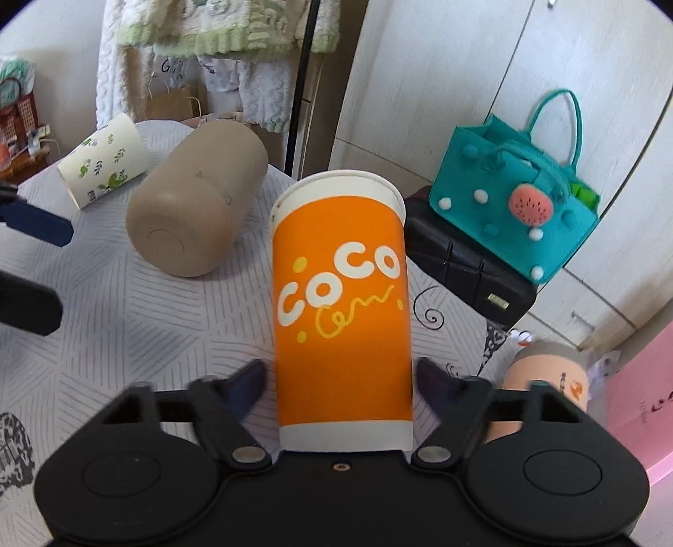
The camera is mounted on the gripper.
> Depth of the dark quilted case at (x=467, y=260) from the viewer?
22.5 in
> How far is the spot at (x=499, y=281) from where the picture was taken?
21.7 in
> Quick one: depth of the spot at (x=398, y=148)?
28.3 in
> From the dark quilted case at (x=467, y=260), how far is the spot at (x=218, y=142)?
20.1 in
